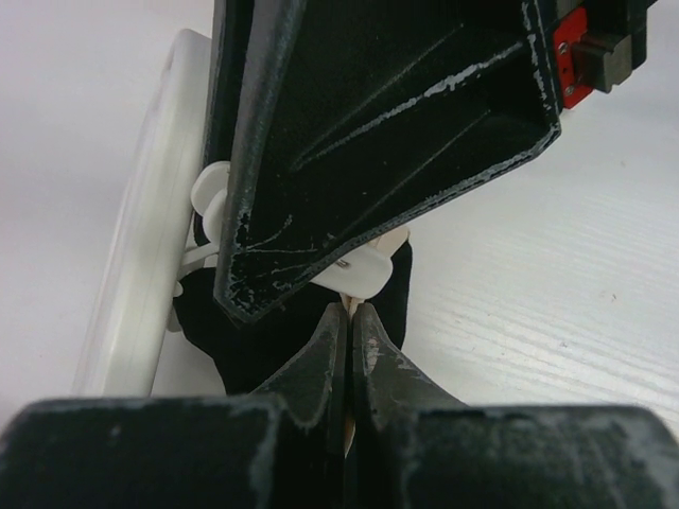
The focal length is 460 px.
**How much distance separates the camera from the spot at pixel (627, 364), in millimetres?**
233 millimetres.

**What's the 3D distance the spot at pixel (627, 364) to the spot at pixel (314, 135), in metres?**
0.228 metres.

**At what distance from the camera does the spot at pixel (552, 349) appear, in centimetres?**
23.8 centimetres.

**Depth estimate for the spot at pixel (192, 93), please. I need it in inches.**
4.5 inches.

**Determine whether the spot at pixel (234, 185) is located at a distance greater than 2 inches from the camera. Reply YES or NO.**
YES.

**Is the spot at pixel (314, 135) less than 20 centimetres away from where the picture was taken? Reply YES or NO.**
YES.

